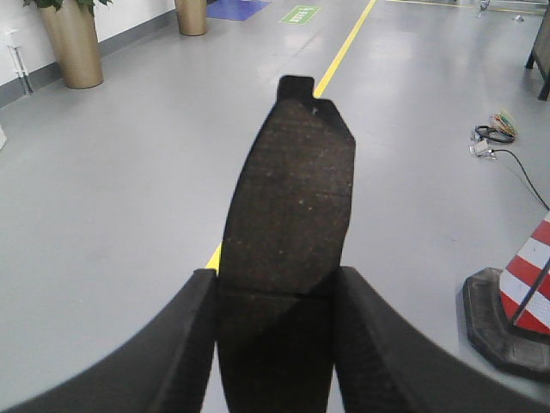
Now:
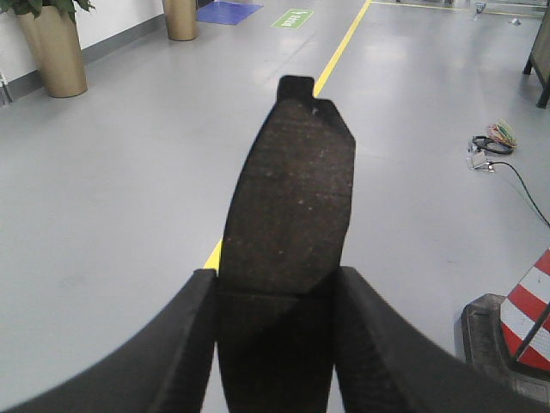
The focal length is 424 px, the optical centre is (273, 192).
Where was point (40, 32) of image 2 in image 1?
[60, 25]
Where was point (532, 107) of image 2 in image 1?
[533, 100]
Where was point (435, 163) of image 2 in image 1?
[439, 150]
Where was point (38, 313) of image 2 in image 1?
[68, 282]
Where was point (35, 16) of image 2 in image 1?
[56, 9]
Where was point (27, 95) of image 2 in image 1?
[46, 85]
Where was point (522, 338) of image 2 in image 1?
[518, 303]
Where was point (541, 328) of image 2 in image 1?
[536, 292]
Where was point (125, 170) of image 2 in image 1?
[143, 156]
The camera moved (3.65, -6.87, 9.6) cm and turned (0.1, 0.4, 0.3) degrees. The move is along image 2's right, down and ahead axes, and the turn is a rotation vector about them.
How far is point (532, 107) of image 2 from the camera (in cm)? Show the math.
Same point in image 1: (533, 100)
Lens distortion: small
Without the rotation = (533, 100) rotated by (-0.1, -0.4, -0.3) degrees = (528, 100)
Parallax in y = 100 - 107 = -7 px, too small to triangulate
Depth ≈ 263.8 cm
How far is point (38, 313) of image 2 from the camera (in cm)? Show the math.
Same point in image 1: (68, 282)
Lens distortion: small
Without the rotation = (68, 282) rotated by (-0.1, -0.4, -0.3) degrees = (65, 284)
Parallax in y = 284 - 313 = -29 px
Pixels from centre = 284 - 192 = 92 px
Depth = (focal length * move down - pixels from centre * move ahead) / parallax = (424 * (-6.87) - 92 * 9.6) / (-29) = (-2912.88 - 883.2) / (-29) = -3796.08 / (-29) = 130.9 cm
